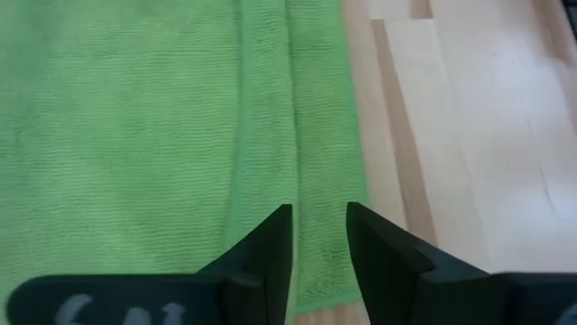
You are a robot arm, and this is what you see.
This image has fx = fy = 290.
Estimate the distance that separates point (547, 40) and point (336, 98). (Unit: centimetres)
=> About 15.7cm
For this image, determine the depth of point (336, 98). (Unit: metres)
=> About 0.174m
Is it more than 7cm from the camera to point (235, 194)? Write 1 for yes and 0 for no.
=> 1
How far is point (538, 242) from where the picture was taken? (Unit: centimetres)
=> About 16.3cm
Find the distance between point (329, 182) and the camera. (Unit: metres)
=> About 0.161m
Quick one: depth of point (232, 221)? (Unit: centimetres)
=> About 14.8cm
